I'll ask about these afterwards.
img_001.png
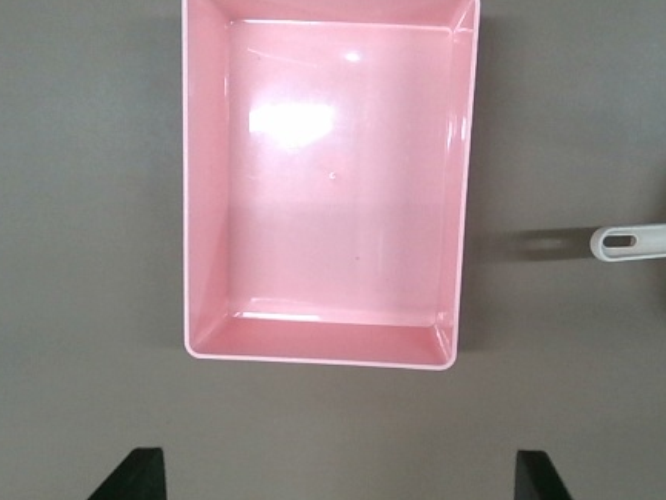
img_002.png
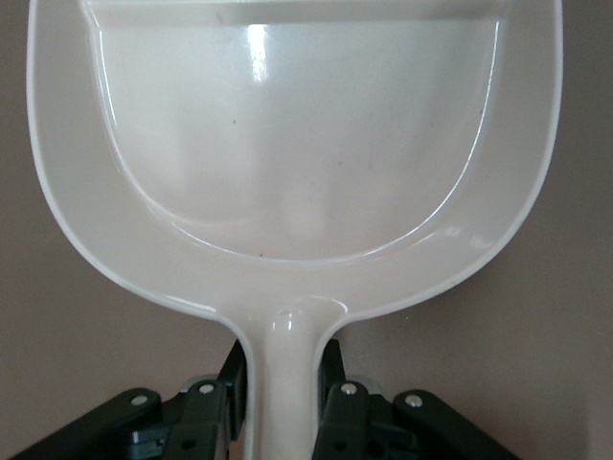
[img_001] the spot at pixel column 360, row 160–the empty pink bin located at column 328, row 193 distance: 46 millimeters
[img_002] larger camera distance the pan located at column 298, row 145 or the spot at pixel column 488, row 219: the pan located at column 298, row 145
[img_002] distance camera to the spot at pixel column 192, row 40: 203 millimeters
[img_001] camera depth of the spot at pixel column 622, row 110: 573 millimeters
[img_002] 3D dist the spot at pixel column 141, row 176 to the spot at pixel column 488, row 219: 183 millimeters
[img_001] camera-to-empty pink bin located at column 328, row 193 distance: 606 millimeters
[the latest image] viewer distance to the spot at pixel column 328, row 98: 203 millimeters
